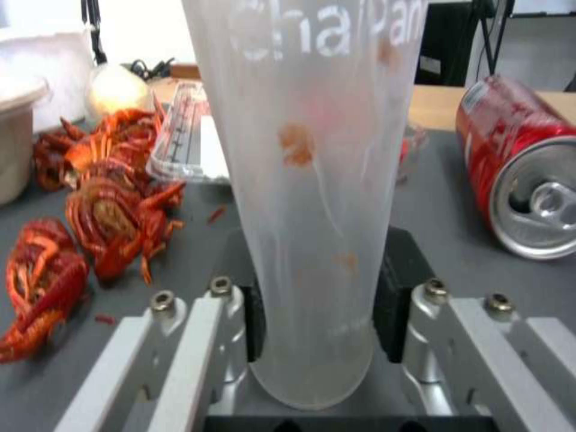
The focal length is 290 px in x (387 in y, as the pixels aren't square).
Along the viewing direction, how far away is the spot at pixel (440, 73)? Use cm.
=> 211.6
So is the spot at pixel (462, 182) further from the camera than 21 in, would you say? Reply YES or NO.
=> NO.
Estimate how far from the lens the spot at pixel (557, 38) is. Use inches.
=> 78.8
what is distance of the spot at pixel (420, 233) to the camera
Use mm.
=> 193
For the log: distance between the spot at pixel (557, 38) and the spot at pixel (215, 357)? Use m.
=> 2.848
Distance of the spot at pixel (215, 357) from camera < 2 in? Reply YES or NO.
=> NO.
